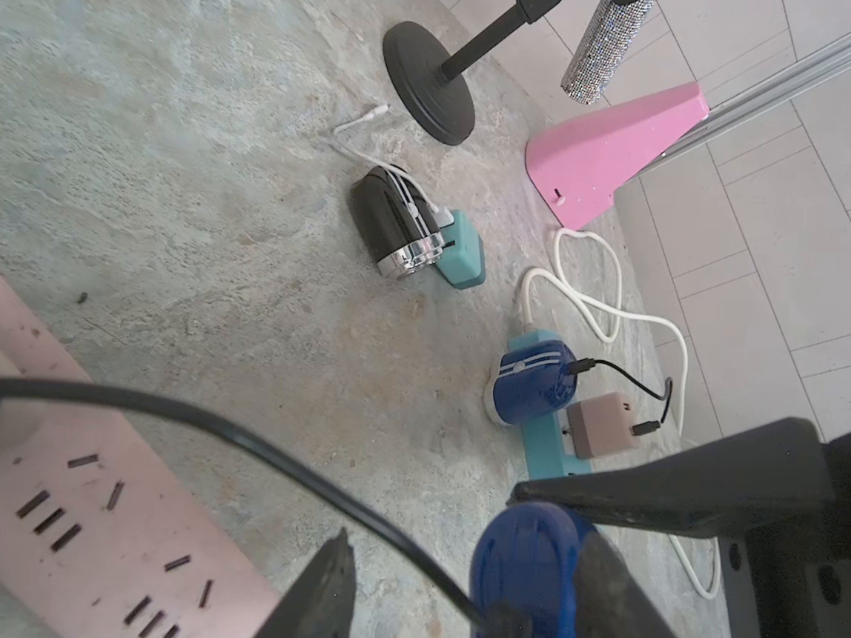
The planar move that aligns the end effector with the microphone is 12.5 centimetres right and 7.7 centimetres up.
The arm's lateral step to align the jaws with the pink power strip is 12.3 centimetres left.
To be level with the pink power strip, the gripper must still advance 4.4 centimetres.
